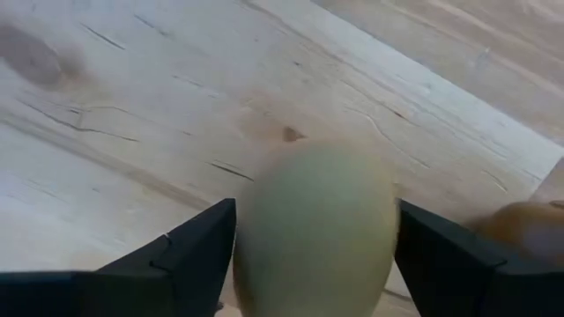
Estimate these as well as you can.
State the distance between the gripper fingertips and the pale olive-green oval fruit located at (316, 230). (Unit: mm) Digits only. 27
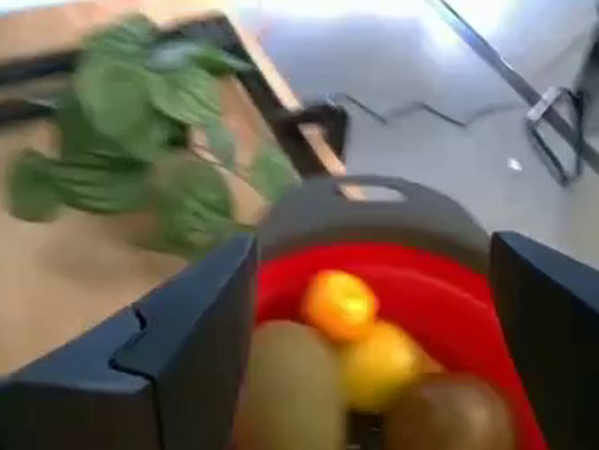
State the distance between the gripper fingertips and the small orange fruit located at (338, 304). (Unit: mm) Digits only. 143
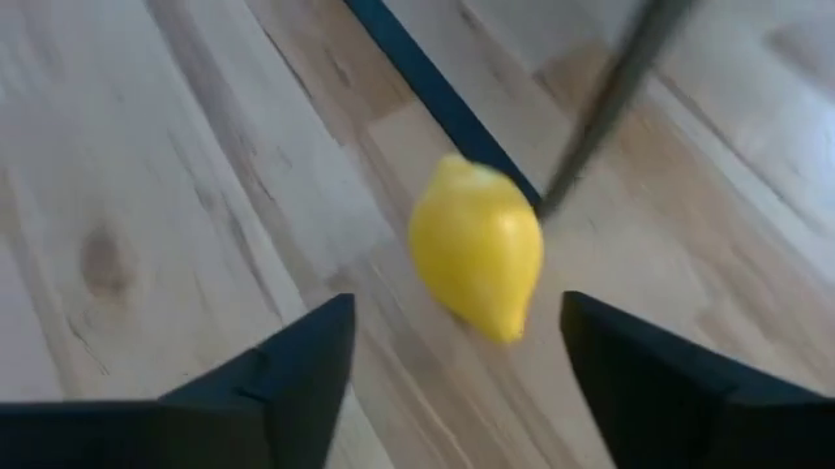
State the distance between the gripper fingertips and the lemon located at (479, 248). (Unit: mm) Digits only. 22
